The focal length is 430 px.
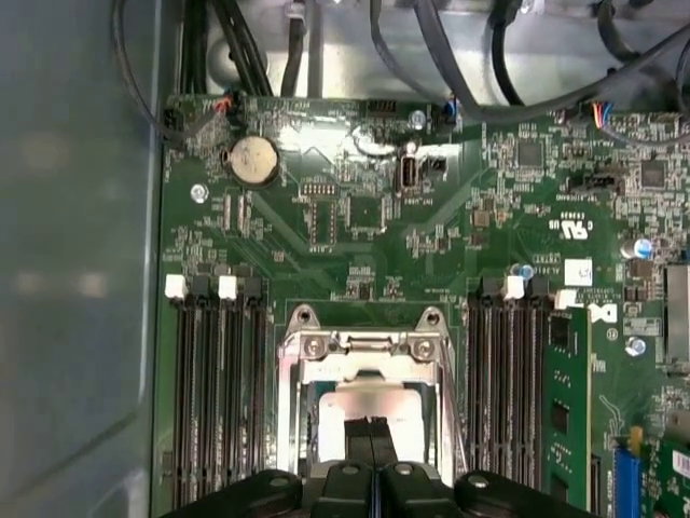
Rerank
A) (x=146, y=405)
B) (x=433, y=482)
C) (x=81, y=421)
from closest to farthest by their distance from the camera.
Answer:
(x=433, y=482)
(x=81, y=421)
(x=146, y=405)

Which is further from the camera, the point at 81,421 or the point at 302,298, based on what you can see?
the point at 302,298

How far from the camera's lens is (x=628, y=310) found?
19.1 cm

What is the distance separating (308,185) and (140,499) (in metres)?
0.148

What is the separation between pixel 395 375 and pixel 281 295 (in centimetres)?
5.8

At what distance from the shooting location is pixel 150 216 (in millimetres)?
177

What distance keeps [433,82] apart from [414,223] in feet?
0.237

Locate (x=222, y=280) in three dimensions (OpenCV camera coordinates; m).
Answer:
(-0.046, 0.006, 0.165)

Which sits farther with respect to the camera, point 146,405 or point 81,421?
point 146,405

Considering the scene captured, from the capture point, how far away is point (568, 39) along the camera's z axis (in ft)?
0.686

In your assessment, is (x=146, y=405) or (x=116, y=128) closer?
(x=116, y=128)

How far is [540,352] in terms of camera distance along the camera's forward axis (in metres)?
0.183

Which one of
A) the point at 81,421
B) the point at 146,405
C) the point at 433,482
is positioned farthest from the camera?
the point at 146,405

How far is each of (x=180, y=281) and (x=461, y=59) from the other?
0.543ft

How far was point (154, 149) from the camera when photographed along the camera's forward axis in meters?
0.179

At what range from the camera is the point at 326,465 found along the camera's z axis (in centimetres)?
11.4

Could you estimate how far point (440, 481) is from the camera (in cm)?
10.3

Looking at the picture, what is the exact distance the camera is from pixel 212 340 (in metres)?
0.179

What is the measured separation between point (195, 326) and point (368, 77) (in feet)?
0.456

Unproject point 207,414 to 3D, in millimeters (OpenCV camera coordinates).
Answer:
(-57, 64, 179)

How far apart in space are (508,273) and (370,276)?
0.201ft

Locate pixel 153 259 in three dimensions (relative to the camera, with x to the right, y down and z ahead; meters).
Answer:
(-0.080, -0.002, 0.180)

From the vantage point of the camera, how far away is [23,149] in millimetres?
103
